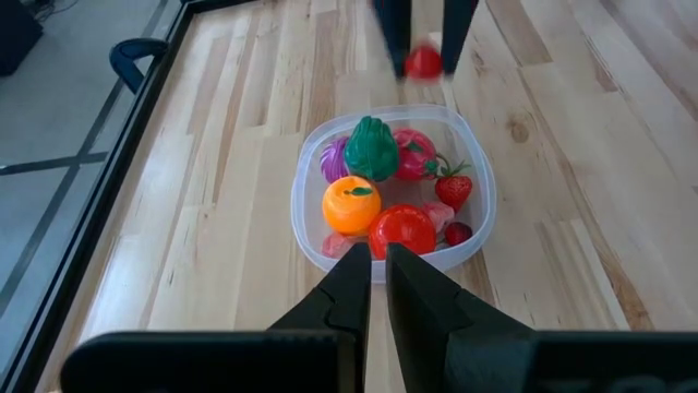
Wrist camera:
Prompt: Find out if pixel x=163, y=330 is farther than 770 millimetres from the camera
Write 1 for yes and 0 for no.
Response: 0

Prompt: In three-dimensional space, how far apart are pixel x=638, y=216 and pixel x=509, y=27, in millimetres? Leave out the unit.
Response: 301

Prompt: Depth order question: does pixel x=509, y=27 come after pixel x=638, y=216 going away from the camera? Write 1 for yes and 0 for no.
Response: 1

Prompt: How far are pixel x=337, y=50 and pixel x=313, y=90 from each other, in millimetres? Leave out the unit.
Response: 86

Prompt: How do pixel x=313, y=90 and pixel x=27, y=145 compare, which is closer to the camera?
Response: pixel x=313, y=90

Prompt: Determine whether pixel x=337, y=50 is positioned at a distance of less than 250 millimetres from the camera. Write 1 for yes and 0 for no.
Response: 0

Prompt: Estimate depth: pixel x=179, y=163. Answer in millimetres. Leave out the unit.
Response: 443

